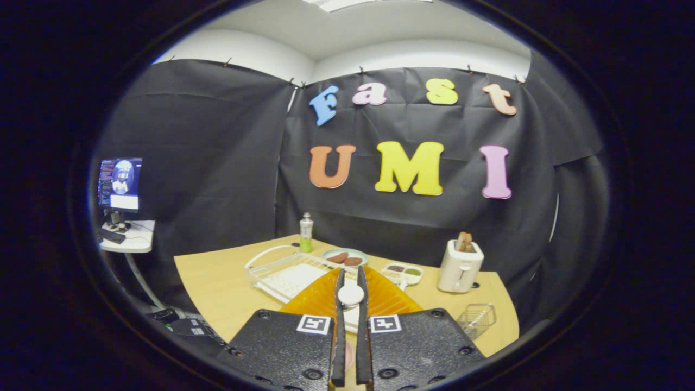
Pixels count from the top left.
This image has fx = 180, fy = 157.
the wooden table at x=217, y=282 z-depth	35.0 cm
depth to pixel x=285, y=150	112.1 cm
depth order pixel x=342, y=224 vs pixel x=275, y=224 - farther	Pixel x=275, y=224
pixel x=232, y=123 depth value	74.2 cm
